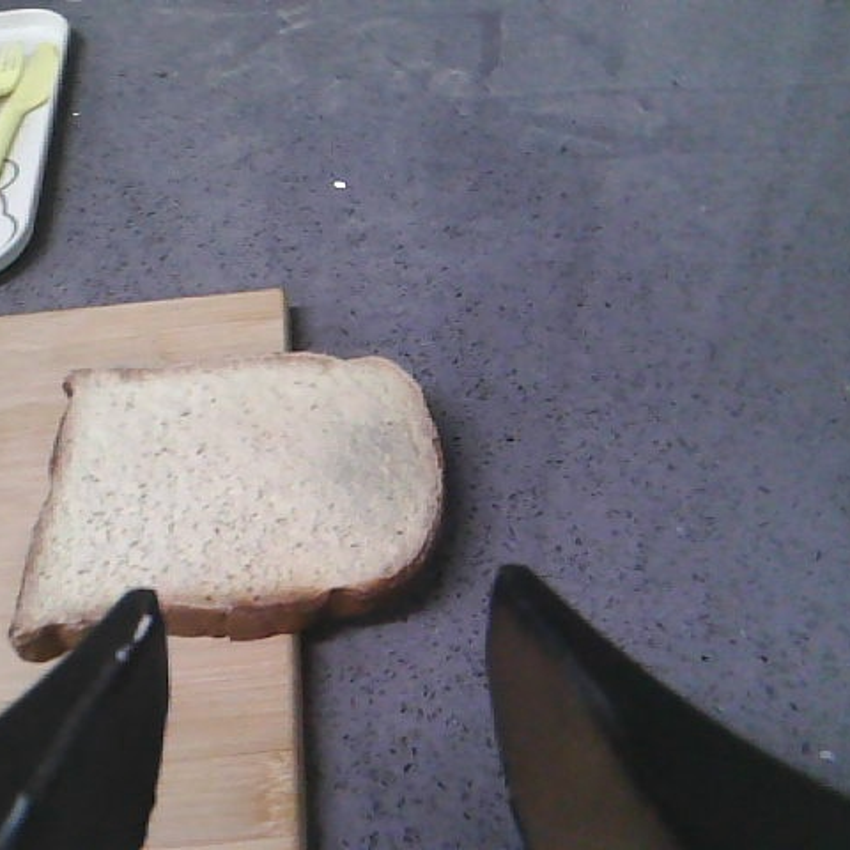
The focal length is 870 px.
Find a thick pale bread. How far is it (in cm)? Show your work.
Pixel: (264, 491)
Opposite edges: (42, 516), (442, 483)
Apparent span = √((442 − 42)² + (516 − 483)²) = 401 px
True span ≈ 13.6 cm
Depth = focal length × true span / apparent span = 870 × 13.6 / 401 = 29.5 cm
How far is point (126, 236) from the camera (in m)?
0.444
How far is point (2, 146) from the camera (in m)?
0.492
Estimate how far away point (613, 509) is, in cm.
31.5
